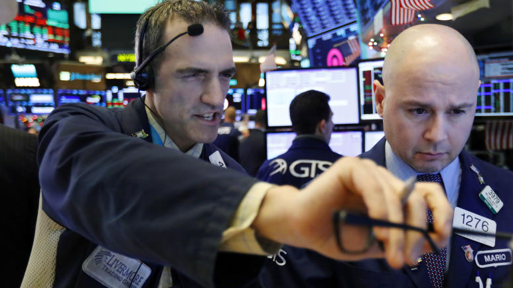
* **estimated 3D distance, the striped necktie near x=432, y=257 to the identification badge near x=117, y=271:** 51.6 centimeters
